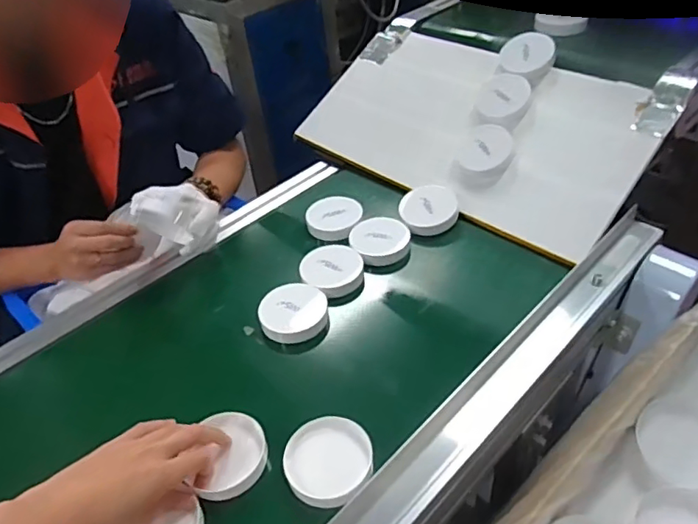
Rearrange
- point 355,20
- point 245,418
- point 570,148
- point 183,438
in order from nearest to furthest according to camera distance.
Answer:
point 183,438, point 245,418, point 570,148, point 355,20

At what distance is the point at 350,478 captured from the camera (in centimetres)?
47.9

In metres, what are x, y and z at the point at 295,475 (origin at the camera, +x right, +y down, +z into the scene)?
(-0.047, 0.187, 0.489)

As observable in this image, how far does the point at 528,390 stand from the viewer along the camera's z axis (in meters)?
0.54

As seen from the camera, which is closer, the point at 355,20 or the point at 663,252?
the point at 663,252

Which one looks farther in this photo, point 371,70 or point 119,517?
point 371,70

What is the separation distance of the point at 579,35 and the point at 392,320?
539 mm

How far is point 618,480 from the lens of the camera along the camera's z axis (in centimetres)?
47.2

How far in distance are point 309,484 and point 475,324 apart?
26.8 centimetres

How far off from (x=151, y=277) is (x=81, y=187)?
26.9cm

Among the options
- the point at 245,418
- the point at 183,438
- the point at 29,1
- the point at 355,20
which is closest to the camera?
the point at 183,438

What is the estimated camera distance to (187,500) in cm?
48.1

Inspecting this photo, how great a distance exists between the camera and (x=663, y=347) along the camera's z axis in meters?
0.49

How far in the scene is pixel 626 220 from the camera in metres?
0.69

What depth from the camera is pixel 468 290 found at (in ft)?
2.19

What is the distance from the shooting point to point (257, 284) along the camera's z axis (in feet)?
2.42

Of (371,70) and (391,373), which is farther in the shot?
(371,70)

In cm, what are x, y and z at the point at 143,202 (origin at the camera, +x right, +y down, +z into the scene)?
(-25.2, -7.4, 69.0)

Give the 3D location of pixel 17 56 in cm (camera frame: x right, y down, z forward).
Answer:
(-49.1, -30.5, 83.5)

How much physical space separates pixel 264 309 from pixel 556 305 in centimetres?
32.9

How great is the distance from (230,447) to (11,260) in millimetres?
501

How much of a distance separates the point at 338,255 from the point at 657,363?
36.8 cm

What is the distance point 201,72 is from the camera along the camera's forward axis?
0.89 metres
